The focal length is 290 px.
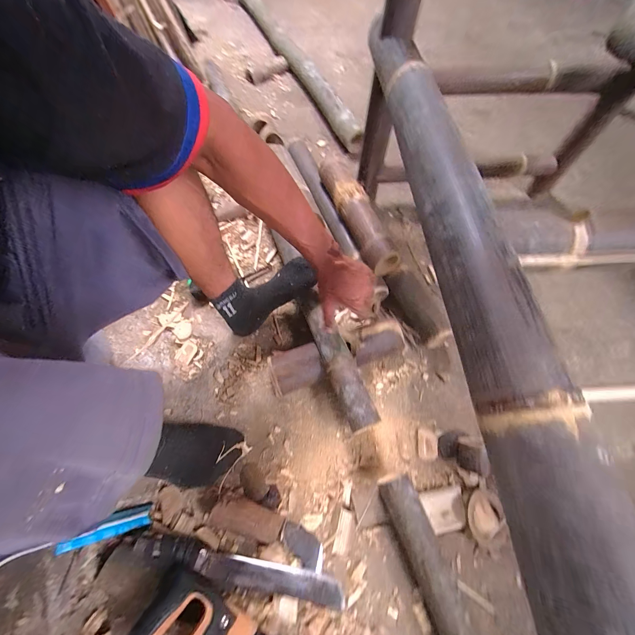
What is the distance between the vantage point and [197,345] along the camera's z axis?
2.100 ft

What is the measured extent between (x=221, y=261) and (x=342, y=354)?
274 millimetres

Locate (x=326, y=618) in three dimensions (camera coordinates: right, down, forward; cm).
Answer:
(1.4, 45.0, 42.7)

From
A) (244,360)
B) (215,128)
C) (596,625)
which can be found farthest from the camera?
(244,360)

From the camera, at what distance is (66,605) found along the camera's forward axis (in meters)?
0.425

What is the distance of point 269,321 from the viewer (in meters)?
0.662

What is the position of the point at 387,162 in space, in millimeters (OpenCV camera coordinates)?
(183, -403, 743)

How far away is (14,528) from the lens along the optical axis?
14.2 centimetres

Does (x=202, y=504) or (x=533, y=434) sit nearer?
(x=533, y=434)

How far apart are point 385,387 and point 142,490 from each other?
480 mm

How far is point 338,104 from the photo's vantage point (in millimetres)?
918

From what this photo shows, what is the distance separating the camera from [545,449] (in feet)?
0.640

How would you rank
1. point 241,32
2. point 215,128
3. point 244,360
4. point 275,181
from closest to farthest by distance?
1. point 215,128
2. point 275,181
3. point 244,360
4. point 241,32

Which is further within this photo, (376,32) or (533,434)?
(376,32)

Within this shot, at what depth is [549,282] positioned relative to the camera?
0.723 m

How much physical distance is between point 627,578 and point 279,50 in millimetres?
1728

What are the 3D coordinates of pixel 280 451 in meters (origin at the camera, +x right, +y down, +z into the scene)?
(-0.070, 0.253, 0.537)

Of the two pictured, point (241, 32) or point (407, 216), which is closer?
point (407, 216)

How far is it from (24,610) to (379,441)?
0.595 m

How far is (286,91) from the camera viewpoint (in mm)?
1131

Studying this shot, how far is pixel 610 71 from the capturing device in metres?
0.563

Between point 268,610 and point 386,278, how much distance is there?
61.2 cm

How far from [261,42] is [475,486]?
1.797 m
